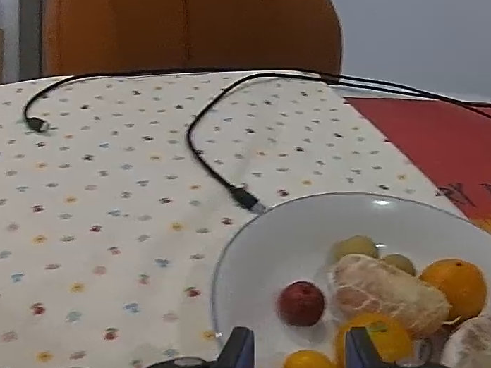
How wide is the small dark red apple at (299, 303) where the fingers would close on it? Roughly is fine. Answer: 1 inch
